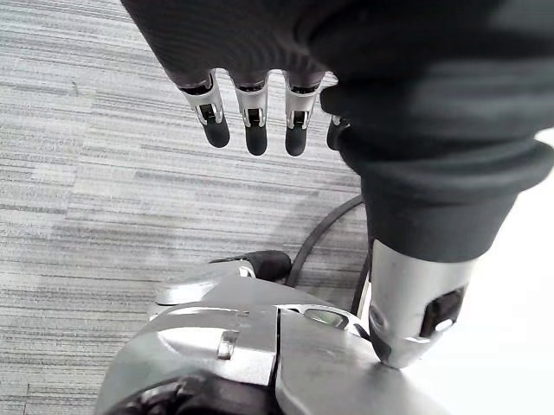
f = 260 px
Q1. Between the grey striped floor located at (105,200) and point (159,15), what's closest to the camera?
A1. Point (159,15) is the nearer one.

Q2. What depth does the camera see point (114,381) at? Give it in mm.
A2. Looks like 90 millimetres.

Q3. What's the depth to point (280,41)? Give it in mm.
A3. Its depth is about 72 millimetres.

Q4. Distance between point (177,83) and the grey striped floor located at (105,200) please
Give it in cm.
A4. I'd say 53.0 centimetres.

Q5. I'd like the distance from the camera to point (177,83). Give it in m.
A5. That's 0.118 metres.

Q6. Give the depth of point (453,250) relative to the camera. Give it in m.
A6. Approximately 0.063 metres.

